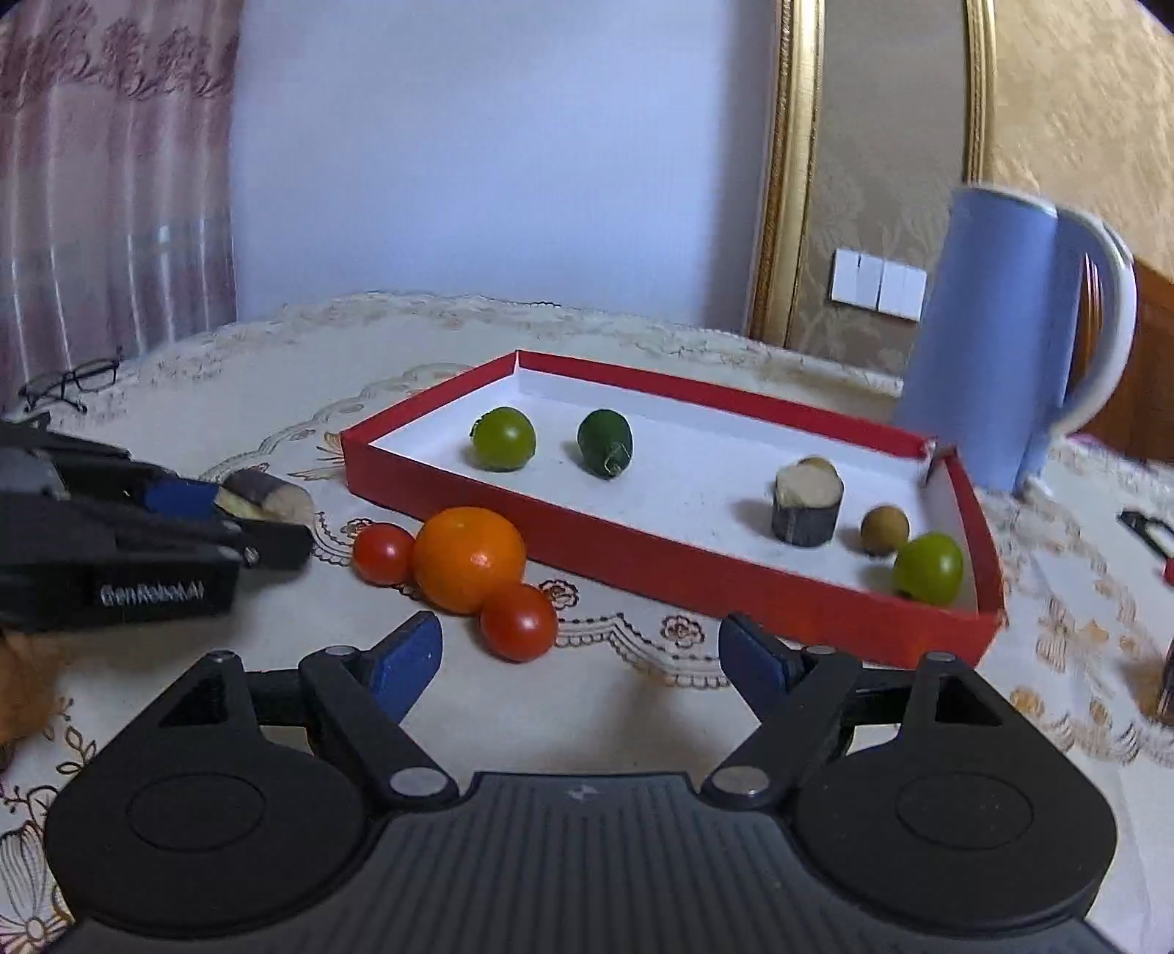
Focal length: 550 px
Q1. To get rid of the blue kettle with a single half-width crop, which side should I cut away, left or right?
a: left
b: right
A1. b

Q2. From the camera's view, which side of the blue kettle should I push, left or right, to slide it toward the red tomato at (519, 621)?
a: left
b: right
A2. b

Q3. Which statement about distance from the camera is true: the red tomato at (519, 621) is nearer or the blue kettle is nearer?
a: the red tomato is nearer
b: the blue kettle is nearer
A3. a

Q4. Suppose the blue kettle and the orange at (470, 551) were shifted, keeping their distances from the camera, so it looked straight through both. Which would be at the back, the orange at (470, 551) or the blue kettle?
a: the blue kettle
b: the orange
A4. a

